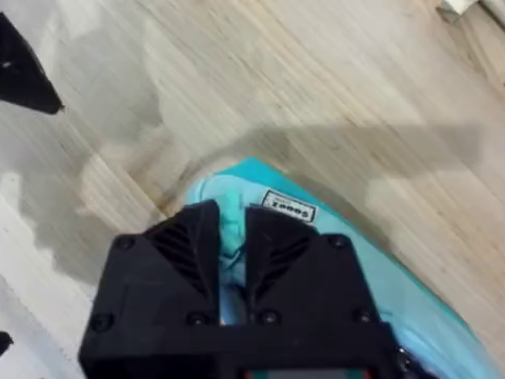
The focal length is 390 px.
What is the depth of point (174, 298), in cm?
13.3
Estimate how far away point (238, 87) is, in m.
0.277
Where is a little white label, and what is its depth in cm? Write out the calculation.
Location: (279, 201)
Endpoints: (264, 196), (314, 215)
Apparent size = √((314 − 264)² + (215 − 196)²) = 53 px
True size ≈ 3.2 cm
Depth = focal length × true size / apparent size = 390 × 3.2 / 53 = 23.5 cm
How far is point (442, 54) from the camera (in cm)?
25.7
